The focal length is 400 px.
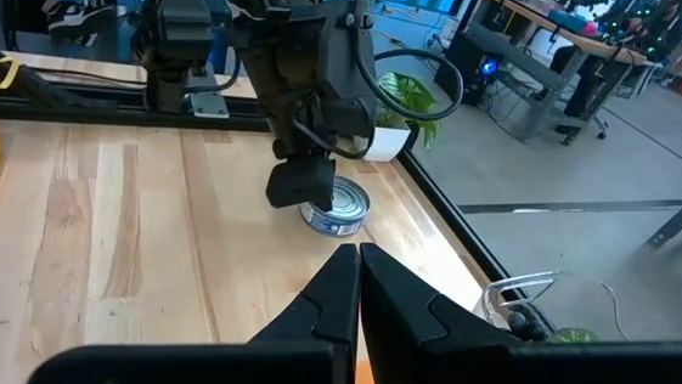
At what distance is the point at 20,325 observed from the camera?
0.978ft

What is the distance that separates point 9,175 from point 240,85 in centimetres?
36.6

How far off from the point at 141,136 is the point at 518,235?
2119mm

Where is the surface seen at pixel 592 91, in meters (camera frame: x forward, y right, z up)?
(3.180, 1.992, 0.794)

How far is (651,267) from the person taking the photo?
2.356 metres

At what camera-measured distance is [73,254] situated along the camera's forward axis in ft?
1.178

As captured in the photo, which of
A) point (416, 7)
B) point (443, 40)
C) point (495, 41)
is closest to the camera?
point (495, 41)

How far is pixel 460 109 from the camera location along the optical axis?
3.415 meters

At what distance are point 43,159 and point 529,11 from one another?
3.458 metres

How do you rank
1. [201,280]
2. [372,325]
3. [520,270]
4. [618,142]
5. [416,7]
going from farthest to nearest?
[416,7] → [618,142] → [520,270] → [201,280] → [372,325]

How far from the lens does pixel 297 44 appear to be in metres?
0.315

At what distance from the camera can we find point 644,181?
3360 mm

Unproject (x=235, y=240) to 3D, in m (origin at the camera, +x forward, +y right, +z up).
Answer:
(0.435, -0.117, -0.053)

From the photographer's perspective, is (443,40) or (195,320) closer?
(195,320)

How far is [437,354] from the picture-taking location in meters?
0.057

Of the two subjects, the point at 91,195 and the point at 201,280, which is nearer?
the point at 201,280

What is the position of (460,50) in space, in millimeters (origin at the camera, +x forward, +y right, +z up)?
(3483, 1035, 1233)

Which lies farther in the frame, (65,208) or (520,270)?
(520,270)

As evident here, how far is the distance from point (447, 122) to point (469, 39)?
82.2cm

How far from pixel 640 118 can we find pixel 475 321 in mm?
5802

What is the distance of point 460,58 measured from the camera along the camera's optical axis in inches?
137.58

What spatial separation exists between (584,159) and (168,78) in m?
3.640

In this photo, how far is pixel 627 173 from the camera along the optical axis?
3.390 metres
